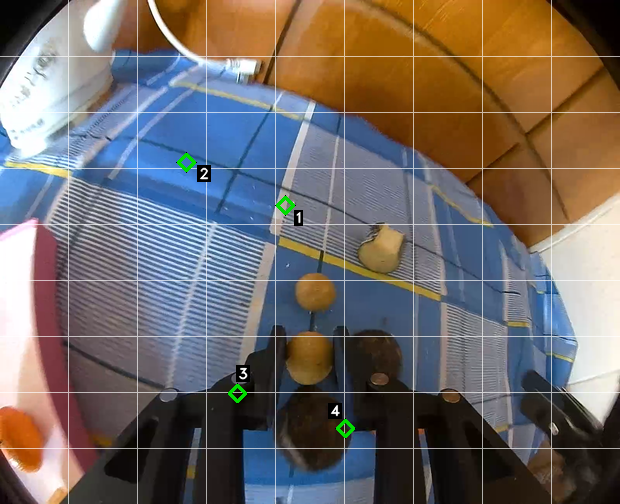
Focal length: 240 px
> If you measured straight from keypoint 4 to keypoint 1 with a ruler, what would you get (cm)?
In the real scene, keypoint 4 and keypoint 1 are separated by 15.6 centimeters, point to point.
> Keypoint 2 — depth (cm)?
Relative to the camera, keypoint 2 sits at a depth of 15.1 centimeters.
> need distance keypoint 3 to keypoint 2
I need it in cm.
The distance from keypoint 3 to keypoint 2 is 16.3 centimeters.
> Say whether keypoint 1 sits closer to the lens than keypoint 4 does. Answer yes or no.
no
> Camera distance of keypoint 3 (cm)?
The camera's distance to keypoint 3 comes out to 6.9 centimeters.
